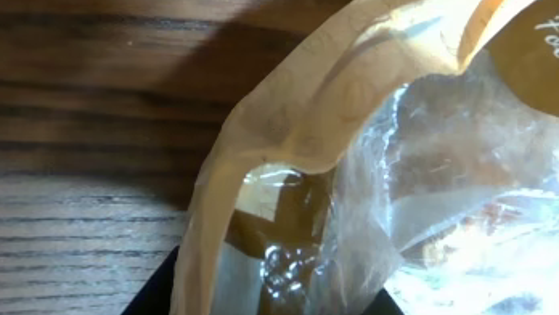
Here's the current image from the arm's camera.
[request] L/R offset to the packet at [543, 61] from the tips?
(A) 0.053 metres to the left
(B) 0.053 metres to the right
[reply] B
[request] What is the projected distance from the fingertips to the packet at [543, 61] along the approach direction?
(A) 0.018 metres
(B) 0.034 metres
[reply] A
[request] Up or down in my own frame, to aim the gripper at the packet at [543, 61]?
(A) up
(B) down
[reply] A
